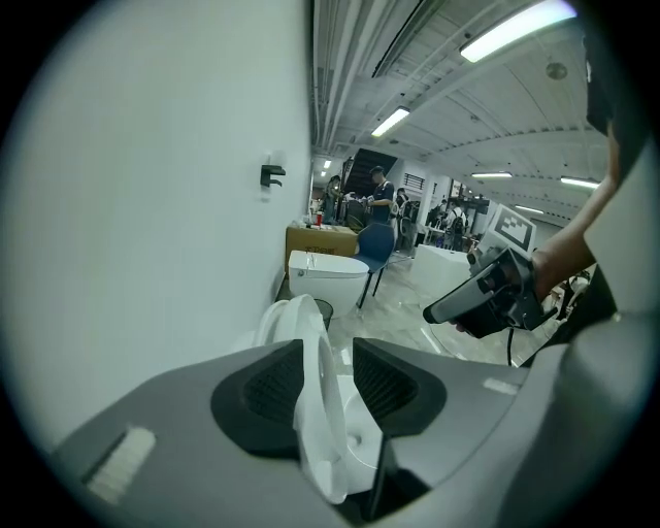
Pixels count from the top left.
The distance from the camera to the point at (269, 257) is 107.4 cm.
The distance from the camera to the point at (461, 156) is 280.2 cm.
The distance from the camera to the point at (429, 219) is 411.4 cm.
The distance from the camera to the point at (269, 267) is 109.6 cm.
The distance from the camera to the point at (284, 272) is 171.6 cm.
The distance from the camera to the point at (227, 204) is 44.0 cm.
